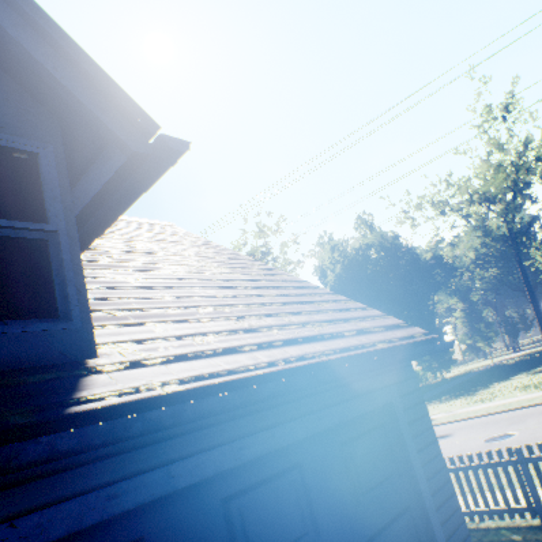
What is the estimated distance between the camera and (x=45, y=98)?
12.2 ft

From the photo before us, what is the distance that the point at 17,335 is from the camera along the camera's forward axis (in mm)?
2967

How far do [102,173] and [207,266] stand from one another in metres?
3.32

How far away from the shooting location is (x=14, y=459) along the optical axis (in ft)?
7.02

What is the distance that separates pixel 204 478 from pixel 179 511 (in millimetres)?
279

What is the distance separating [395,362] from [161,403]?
274 centimetres

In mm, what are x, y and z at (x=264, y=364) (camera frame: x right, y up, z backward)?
(-29, -802, -3721)

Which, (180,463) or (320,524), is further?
(320,524)

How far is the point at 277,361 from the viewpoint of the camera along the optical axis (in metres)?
3.83

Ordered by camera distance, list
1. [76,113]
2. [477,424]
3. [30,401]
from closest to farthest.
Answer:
[30,401], [76,113], [477,424]

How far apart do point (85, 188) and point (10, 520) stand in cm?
266

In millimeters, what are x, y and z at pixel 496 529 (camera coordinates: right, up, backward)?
(4075, -4660, -7259)

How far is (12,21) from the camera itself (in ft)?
10.7

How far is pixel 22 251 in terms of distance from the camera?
338 centimetres

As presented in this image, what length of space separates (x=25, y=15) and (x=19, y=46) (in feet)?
0.78

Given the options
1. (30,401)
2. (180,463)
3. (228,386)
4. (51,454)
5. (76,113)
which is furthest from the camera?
(76,113)

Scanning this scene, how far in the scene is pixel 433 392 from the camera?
1614 inches

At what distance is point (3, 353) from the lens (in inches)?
113

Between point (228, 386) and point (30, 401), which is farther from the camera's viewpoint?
point (228, 386)

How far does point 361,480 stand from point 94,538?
259 centimetres

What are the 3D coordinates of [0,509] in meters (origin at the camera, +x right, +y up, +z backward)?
(-1.37, -1.23, -2.39)

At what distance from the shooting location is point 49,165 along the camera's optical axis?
359 cm

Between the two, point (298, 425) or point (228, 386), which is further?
point (298, 425)
